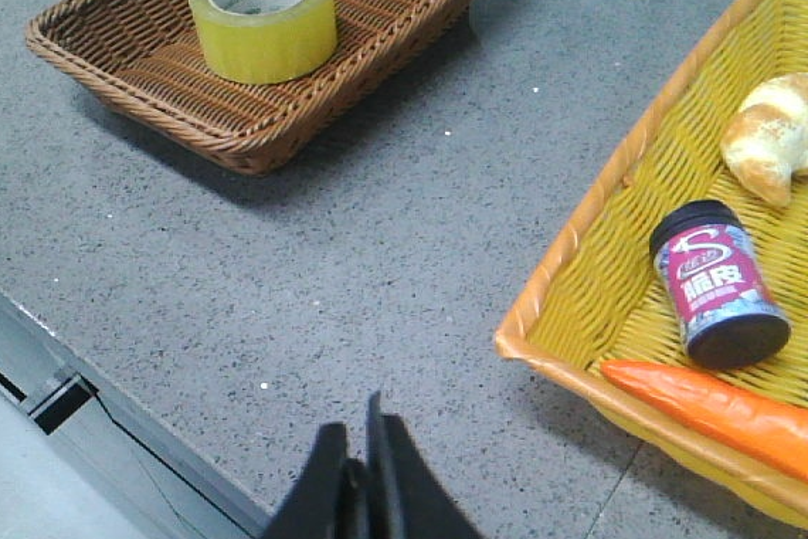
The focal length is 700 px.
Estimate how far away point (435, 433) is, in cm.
36.2
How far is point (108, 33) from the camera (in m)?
0.560
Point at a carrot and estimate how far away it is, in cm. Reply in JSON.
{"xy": [716, 413], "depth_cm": 31.8}
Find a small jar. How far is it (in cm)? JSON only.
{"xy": [716, 285], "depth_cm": 34.3}
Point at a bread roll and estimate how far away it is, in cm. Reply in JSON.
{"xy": [773, 129], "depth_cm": 41.4}
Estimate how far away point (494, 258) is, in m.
0.434
